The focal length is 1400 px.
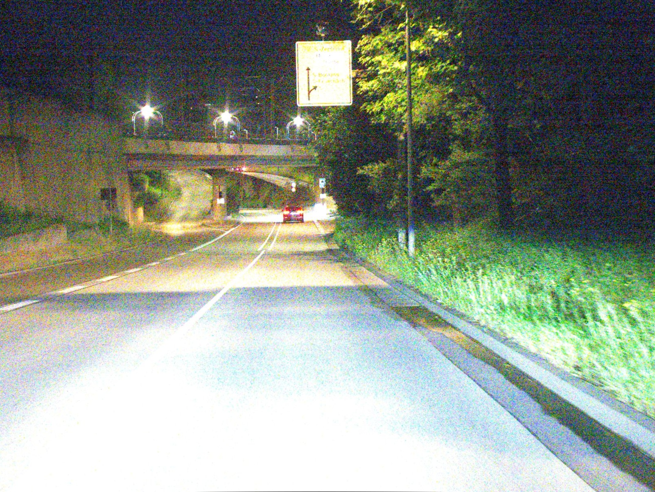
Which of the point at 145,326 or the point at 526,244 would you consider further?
the point at 526,244

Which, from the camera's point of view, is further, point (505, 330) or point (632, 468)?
point (505, 330)

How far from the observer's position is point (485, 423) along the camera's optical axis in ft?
35.1

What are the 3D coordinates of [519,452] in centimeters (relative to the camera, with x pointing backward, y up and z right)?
(-944, -137, 129)

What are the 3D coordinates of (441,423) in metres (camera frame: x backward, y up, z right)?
(-10.74, -1.35, 0.87)

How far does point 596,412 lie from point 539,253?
14880mm

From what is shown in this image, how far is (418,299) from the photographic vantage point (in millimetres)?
26867

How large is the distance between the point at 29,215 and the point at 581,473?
43.9 meters

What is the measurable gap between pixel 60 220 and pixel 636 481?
5060 centimetres

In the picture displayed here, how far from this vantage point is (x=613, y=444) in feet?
31.9

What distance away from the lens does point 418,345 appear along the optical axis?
17.4 m

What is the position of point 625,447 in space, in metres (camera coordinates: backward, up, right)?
(-9.52, -1.35, 2.02)

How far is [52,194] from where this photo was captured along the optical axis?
6319 cm

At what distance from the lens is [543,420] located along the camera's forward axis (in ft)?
35.7

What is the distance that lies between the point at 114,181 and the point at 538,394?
218 feet

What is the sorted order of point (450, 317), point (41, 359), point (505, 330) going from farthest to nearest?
1. point (450, 317)
2. point (505, 330)
3. point (41, 359)

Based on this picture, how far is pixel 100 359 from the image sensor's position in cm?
1543

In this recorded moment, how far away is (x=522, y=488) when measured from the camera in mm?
8107

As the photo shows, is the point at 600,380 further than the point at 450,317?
No

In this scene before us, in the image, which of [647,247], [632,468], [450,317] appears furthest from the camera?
[450,317]

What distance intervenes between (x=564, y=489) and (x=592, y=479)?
441 mm

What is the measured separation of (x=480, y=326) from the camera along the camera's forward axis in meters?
18.4

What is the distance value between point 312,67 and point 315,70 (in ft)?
0.48
